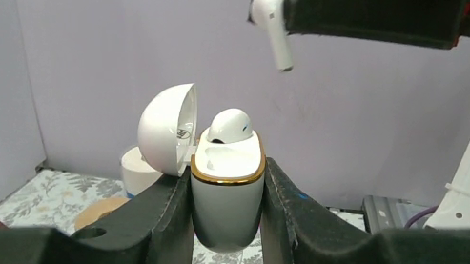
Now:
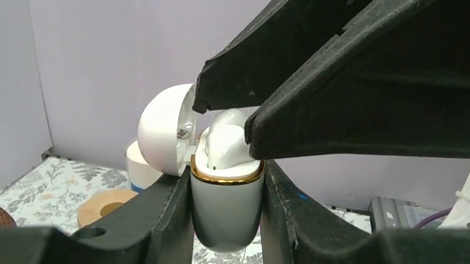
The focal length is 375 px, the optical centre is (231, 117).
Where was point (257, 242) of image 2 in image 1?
[255, 244]
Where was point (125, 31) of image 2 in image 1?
[116, 42]
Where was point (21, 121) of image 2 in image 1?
[14, 134]
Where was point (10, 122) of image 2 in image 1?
[4, 136]
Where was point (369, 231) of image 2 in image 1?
[364, 229]
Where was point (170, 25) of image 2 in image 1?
[160, 34]
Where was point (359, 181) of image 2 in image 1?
[352, 181]
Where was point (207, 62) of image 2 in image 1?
moved
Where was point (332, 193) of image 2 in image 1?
[325, 194]
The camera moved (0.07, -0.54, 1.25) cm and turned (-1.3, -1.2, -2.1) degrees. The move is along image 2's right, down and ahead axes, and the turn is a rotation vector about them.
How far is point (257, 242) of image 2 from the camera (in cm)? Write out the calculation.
Same point in image 1: (255, 244)
Lens distortion: small
With the camera's turn undone = (255, 244) rotated by (1.3, 1.2, 2.1) degrees = (258, 236)
Parallax in y = 236 − 242 = -6 px, too small to triangulate
Depth ≈ 64.7 cm
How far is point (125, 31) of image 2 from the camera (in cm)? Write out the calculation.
Same point in image 1: (116, 42)
Lens distortion: small
With the camera's turn undone = (116, 42) rotated by (1.3, 1.2, 2.1) degrees = (127, 30)
Parallax in x = 127 − 125 = 2 px, too small to triangulate
Depth ≈ 73.9 cm
